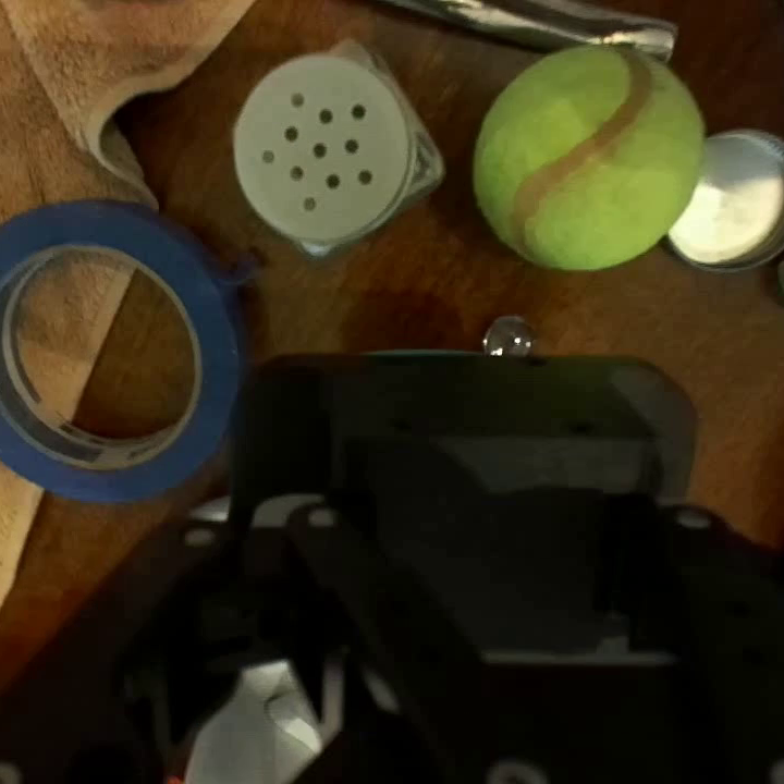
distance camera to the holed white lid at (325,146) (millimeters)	177
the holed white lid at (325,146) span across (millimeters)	39
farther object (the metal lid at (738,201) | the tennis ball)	metal lid
